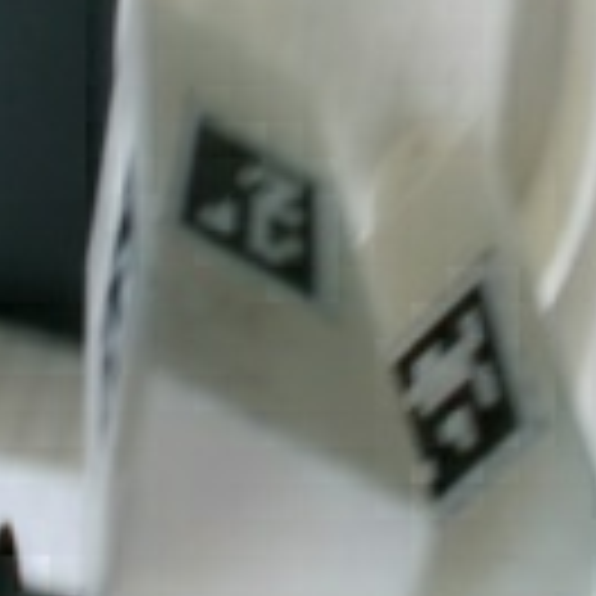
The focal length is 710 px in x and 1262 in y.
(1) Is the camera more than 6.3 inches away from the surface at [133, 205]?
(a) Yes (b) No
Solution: b
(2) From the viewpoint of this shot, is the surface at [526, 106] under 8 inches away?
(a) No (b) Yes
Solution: b
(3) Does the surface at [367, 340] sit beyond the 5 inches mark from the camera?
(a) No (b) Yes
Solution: a
